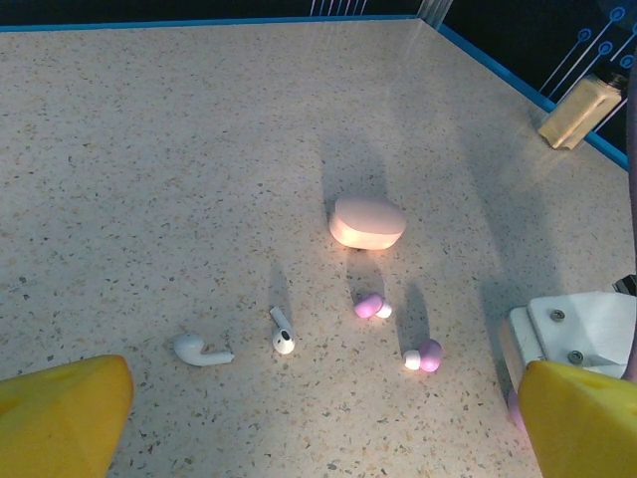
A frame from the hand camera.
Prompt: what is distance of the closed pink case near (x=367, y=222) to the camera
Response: 29.0 cm

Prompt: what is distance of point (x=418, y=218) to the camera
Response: 34.7 cm

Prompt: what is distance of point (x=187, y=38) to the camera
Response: 43.0 cm

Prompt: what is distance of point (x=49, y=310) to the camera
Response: 21.2 cm

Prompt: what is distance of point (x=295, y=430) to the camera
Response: 20.9 cm

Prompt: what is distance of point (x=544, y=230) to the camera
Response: 39.0 cm

